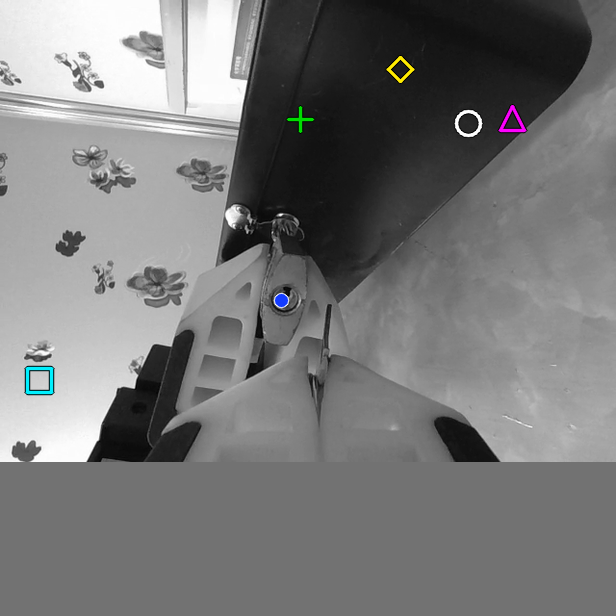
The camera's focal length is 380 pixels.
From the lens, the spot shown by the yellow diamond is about 10.9 centimeters away.
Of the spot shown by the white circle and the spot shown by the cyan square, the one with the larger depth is the spot shown by the cyan square.
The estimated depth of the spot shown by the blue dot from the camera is 11.6 centimeters.
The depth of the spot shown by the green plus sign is 12.7 centimeters.
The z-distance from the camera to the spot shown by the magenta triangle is 12.2 centimeters.
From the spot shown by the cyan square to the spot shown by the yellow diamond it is 82.7 centimeters.
